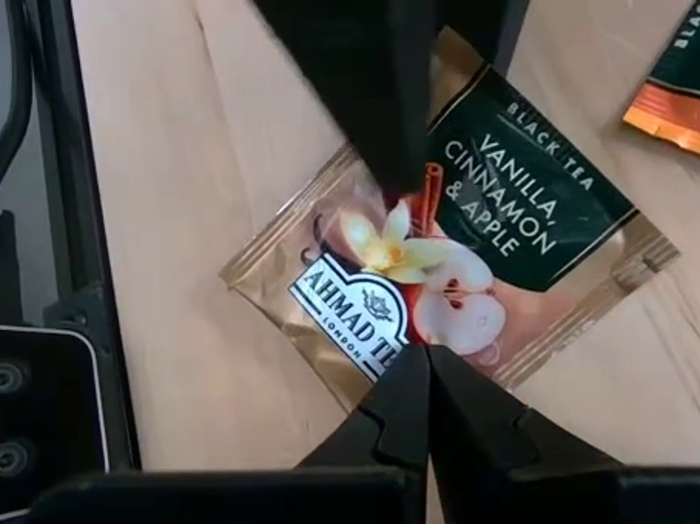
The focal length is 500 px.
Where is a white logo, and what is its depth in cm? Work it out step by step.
Pixel: (376, 316)
Endpoints: (315, 262), (398, 351)
Size in pixels = sqrt((398 - 315)^2 + (351 - 262)^2) = 122 px
Real size ≈ 2.4 cm
Depth = focal length * real size / size in pixels = 500 * 2.4 / 122 = 9.8 cm
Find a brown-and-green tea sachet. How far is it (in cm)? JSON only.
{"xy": [500, 231], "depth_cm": 8.9}
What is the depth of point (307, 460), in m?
0.060
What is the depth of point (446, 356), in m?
0.094
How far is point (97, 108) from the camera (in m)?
0.129
